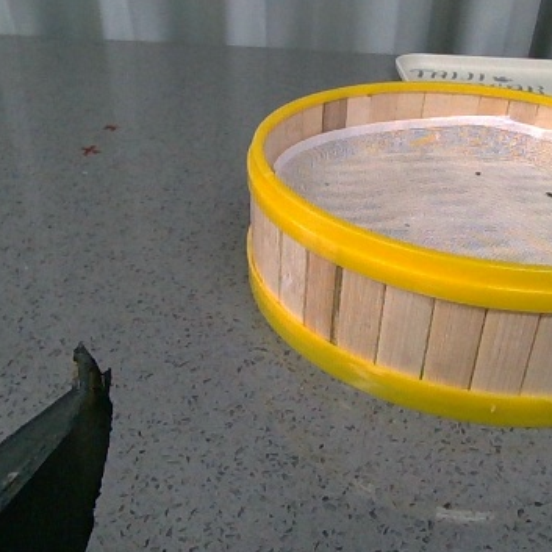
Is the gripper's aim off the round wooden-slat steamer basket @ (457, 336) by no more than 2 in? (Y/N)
N
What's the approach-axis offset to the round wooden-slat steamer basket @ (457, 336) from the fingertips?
0.097 m
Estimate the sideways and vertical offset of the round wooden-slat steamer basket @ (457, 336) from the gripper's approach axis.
right: 0.042 m; down: 0.059 m
